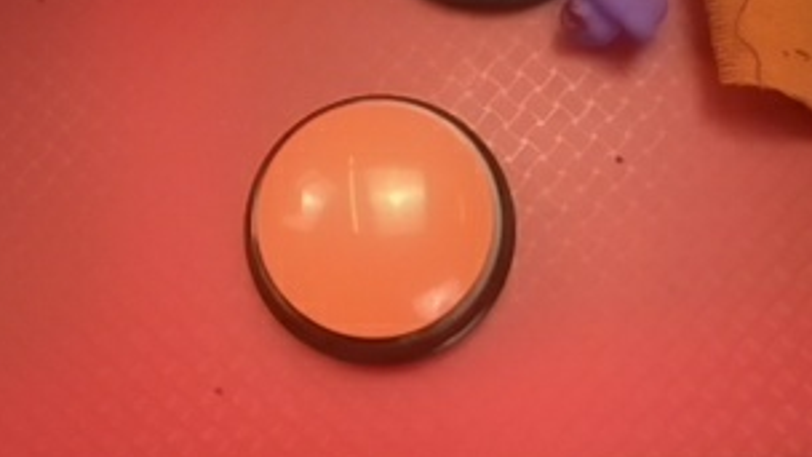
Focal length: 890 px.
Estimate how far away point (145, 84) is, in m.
0.30
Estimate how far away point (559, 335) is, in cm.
29.9
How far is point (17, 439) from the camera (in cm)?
29.4
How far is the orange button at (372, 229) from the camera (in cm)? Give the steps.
Real size ≈ 8.2 cm
Edges: (247, 229), (511, 229)
Size in pixels = 511 − 247 = 264 px
Distance from the camera = focal length × real size ÷ size in pixels = 890 × 8.2 ÷ 264 = 27.6 cm
